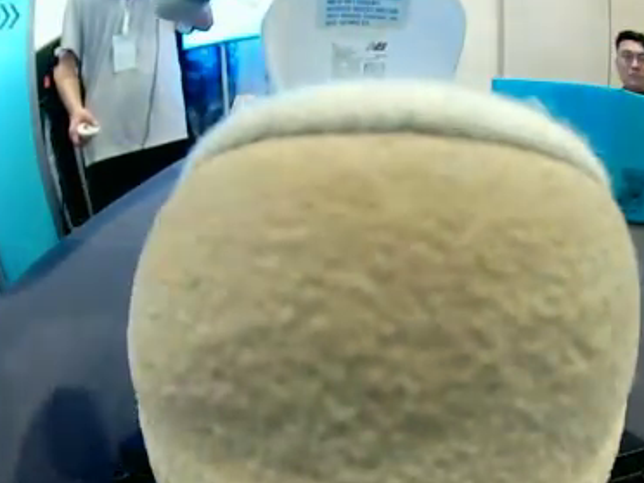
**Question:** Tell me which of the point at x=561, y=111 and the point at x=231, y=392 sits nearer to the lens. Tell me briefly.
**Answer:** Looks like the point at x=231, y=392.

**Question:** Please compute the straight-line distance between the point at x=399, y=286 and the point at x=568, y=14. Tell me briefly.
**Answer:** Around 260.9 cm.

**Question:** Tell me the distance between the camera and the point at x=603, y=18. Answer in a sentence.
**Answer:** That's 153.4 cm.

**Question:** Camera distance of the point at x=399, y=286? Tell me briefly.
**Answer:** Depth: 4.0 cm.

